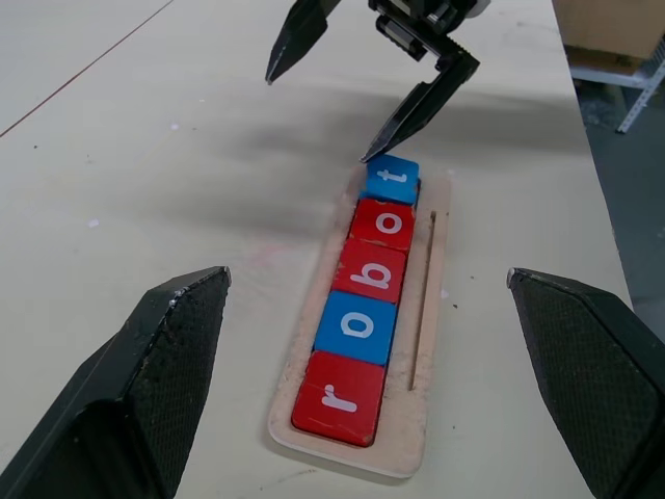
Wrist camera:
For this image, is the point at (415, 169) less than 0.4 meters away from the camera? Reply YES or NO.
YES
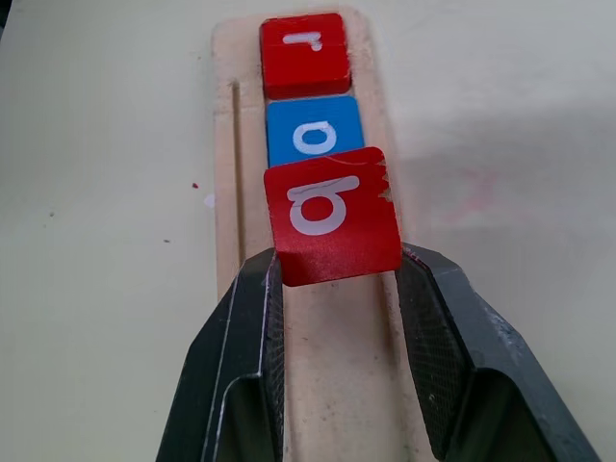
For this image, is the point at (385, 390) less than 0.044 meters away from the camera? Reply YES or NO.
NO
